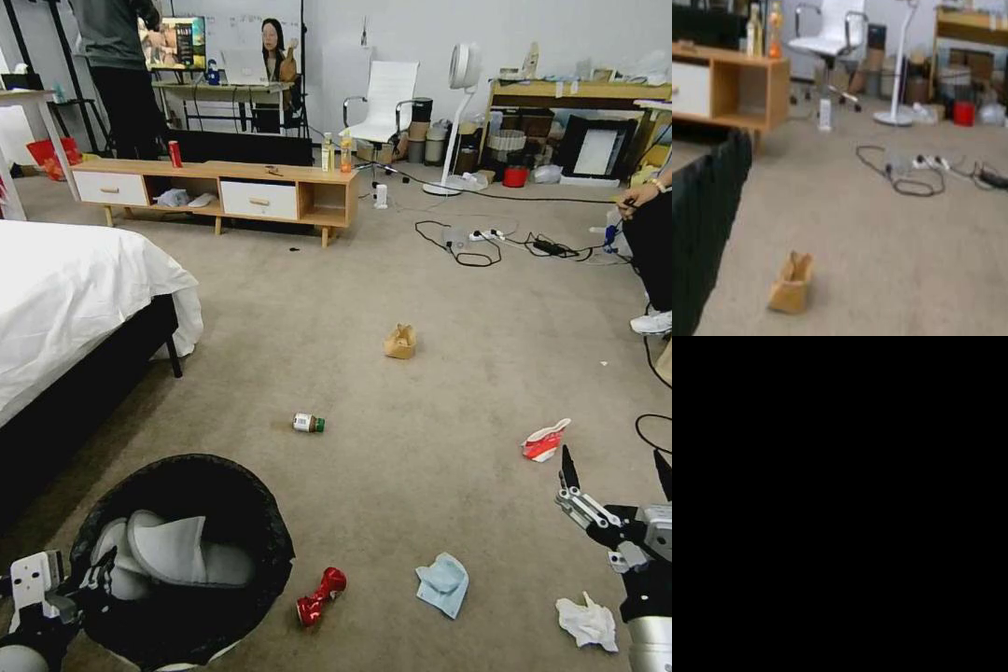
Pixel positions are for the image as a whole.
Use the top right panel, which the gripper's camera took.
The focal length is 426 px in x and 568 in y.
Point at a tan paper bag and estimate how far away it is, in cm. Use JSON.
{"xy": [792, 282], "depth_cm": 105.6}
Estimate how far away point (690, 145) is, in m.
2.13
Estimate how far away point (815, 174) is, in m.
2.06
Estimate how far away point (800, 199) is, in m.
1.75
